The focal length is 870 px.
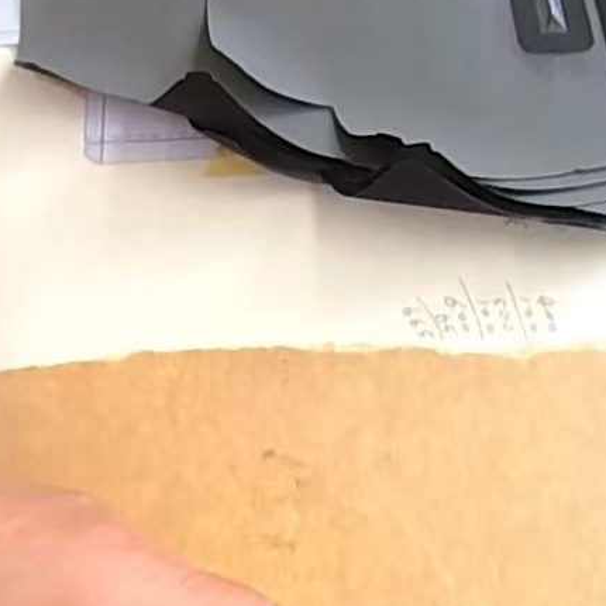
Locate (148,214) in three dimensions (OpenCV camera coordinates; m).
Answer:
(-0.054, -0.031, 0.302)

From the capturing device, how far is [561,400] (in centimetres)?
28.2

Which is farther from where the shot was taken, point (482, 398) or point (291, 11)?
point (291, 11)

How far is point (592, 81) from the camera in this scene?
1.053 feet

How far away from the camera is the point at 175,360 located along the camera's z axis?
282mm

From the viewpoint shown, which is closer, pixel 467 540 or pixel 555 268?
pixel 467 540

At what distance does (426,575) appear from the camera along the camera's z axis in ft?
0.869

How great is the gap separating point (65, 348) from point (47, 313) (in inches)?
0.57

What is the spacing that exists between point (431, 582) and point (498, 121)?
6.21 inches

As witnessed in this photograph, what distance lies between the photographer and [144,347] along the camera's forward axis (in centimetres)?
28.4

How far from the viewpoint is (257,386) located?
28.2 cm

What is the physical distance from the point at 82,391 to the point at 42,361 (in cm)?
1.7

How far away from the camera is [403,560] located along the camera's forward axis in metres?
0.266

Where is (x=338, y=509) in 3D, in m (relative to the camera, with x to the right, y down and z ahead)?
(0.011, 0.061, 0.270)

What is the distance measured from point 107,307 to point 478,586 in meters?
0.142

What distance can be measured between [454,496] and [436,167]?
0.101 meters

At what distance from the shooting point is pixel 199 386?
11.05 inches

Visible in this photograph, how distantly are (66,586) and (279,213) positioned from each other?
15.3 cm

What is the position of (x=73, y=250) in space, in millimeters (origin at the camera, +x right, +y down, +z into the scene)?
(-79, -18, 297)

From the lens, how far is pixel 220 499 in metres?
0.270
